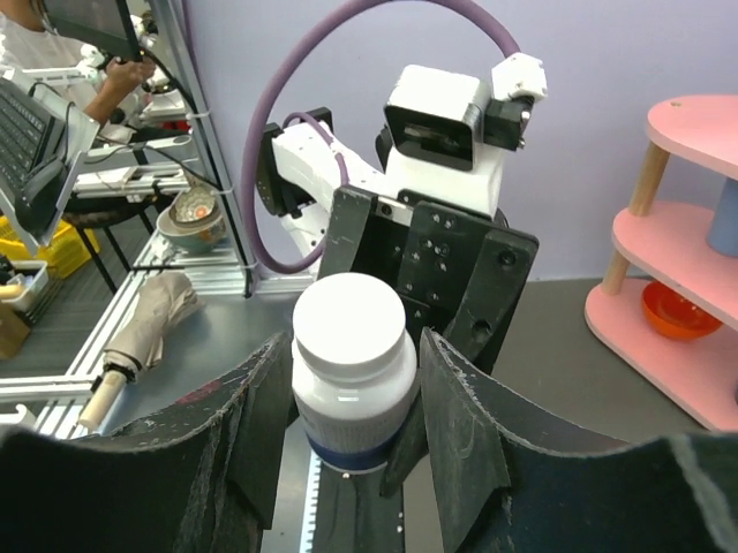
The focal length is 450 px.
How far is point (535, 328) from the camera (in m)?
0.79
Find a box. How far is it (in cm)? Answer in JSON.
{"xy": [14, 331], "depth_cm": 195.5}
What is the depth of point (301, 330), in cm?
15.5
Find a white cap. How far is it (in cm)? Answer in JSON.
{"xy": [349, 316], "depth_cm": 15.6}
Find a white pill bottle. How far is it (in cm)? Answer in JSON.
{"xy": [354, 357], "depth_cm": 14.6}
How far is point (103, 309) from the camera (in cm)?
210.6
